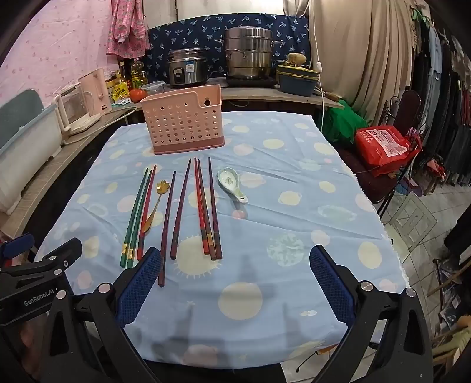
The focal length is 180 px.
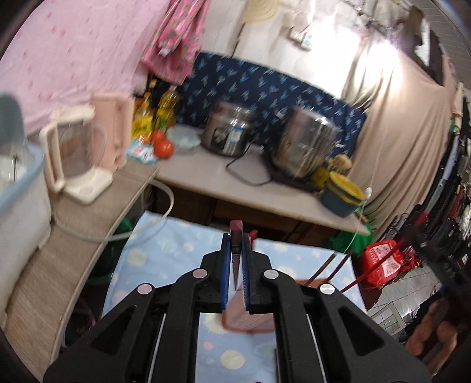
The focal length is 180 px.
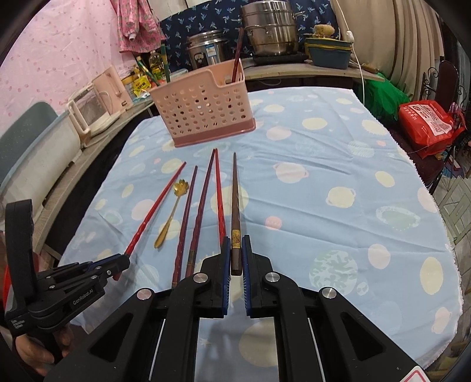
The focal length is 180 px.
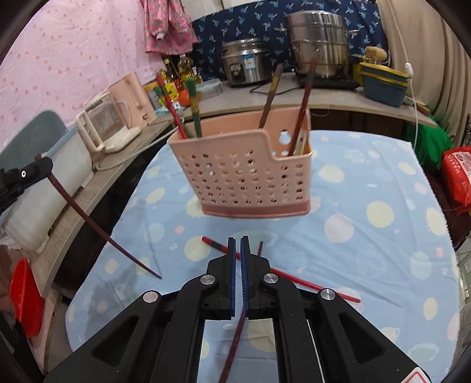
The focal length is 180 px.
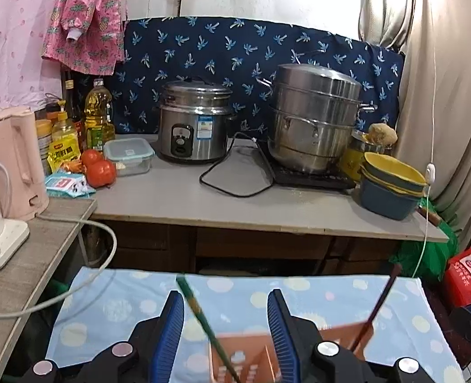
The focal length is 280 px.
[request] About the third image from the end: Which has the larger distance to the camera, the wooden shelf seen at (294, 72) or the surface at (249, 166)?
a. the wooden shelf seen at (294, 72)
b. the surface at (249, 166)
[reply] a.
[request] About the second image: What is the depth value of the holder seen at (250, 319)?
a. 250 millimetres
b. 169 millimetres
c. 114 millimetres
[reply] a.
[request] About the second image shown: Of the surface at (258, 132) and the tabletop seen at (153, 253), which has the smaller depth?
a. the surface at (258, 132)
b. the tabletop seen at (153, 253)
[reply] b.
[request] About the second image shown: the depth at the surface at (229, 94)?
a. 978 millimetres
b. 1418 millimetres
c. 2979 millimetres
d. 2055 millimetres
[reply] a.
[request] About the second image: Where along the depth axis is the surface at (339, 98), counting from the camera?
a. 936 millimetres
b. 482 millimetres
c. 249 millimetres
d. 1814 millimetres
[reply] a.
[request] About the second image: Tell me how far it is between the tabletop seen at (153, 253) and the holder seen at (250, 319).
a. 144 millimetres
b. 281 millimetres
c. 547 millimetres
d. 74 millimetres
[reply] b.
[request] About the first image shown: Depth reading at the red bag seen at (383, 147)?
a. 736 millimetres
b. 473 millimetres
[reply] a.
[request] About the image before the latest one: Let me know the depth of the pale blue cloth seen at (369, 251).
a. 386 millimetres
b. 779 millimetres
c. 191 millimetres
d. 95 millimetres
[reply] c.
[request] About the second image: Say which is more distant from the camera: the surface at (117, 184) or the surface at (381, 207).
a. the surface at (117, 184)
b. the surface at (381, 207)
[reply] b.
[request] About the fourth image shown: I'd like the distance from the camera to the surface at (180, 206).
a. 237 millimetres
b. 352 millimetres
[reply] b.
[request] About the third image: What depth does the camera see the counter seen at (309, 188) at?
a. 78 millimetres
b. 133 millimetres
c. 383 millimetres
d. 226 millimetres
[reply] d.
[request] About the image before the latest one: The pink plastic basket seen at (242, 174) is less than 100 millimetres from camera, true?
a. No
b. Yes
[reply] a.
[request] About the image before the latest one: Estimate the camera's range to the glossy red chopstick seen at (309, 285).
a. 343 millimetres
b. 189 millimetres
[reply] b.
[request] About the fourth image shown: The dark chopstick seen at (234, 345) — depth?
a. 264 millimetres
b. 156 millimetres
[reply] b.
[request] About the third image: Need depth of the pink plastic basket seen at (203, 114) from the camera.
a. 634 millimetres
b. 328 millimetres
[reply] b.
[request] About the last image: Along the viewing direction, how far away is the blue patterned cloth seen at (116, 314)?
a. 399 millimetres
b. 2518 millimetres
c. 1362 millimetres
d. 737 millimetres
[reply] a.
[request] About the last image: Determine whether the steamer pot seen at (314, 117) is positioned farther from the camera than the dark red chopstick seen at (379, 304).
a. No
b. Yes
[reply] b.
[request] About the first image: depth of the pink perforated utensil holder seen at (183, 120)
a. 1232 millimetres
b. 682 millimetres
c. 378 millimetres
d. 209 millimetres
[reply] c.
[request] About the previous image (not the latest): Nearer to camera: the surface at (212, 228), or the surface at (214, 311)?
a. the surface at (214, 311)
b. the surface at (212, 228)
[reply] a.
